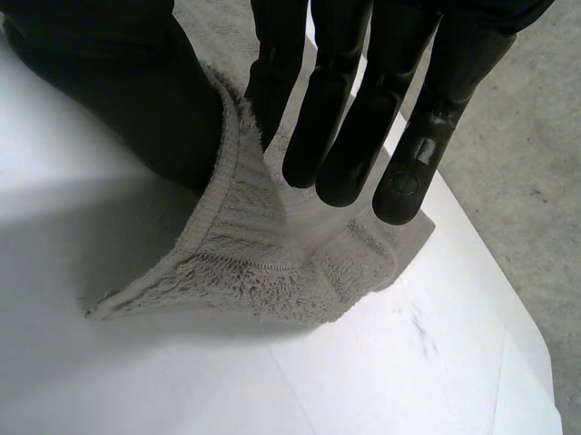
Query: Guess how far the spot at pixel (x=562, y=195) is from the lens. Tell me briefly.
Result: The depth is 0.54 metres.
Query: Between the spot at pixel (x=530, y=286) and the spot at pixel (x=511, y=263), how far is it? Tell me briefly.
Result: Somewhere around 0.05 metres.
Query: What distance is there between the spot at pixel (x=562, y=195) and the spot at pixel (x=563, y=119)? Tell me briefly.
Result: Just about 0.11 metres.
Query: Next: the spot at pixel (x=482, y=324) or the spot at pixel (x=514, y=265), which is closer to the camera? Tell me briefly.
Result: The spot at pixel (x=482, y=324), it seems.
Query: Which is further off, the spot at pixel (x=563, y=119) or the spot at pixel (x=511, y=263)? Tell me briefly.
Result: Farther: the spot at pixel (x=511, y=263)
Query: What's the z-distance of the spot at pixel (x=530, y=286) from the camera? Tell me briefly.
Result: Maybe 0.60 metres.
